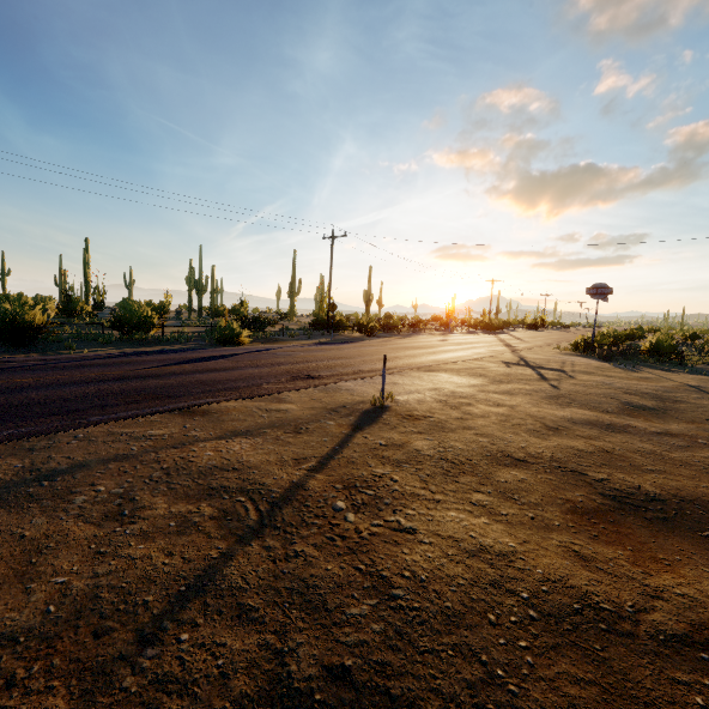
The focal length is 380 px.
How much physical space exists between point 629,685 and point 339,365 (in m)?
11.3

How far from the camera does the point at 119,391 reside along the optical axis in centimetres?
792

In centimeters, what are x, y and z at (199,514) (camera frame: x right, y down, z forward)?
(-153, 159, 374)

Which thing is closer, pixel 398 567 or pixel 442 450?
pixel 398 567

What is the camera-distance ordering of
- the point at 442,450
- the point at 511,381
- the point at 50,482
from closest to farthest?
the point at 50,482 → the point at 442,450 → the point at 511,381

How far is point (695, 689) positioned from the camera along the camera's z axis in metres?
2.41

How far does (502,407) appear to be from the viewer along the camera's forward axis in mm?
9106

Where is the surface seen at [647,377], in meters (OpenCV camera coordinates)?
(12.32, 1.02, 16.37)

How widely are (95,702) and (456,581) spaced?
2462mm

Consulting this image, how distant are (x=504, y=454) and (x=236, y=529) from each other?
171 inches

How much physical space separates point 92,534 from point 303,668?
89.8 inches

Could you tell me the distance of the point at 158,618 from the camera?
2.50m

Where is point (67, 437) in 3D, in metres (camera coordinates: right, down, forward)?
(-4.06, 1.19, 5.34)

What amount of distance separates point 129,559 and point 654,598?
4277 millimetres

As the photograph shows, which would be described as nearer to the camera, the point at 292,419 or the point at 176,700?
the point at 176,700

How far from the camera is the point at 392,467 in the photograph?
5240 millimetres

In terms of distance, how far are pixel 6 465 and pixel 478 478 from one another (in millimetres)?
5759

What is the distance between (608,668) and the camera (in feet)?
8.16

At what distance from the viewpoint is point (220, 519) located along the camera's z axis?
371 centimetres

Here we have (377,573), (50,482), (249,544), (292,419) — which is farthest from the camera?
(292,419)

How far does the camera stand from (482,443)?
649 cm

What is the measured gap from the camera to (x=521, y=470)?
18.4ft

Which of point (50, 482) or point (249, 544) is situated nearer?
point (249, 544)
